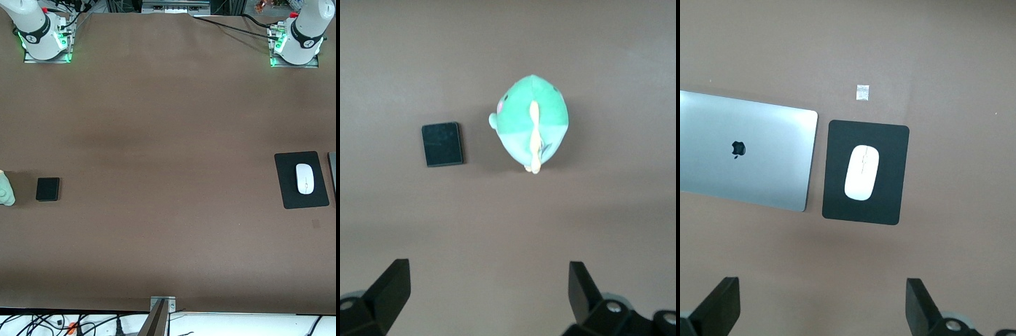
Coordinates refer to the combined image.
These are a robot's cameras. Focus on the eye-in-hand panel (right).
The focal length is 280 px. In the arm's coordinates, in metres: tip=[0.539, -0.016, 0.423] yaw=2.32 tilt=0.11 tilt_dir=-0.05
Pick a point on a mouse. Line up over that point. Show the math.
Mouse: at (861, 172)
Spot straight below the gripper: (853, 173)
Error right in the picture ≈ 0.018 m
Error up in the picture ≈ 0.001 m
Picture right, in the arm's axes = (cos(yaw), sin(yaw)) = (cos(2.32), sin(2.32)) = (-0.681, 0.732)
Picture up, in the arm's axes = (-sin(yaw), cos(yaw)) = (-0.732, -0.681)
Move = error right × picture right + error up × picture up = 0.018 × (-0.681, 0.732) + 0.001 × (-0.732, -0.681) = (-0.013, 0.012) m
Target = tip + move = (0.539, -0.016) + (-0.013, 0.012) = (0.526, -0.004) m
Distance to move = √((-0.013)² + 0.012²) = 0.018 m
Lined up to begin with (within 0.02 m)? 0.018 < 0.02, so yes
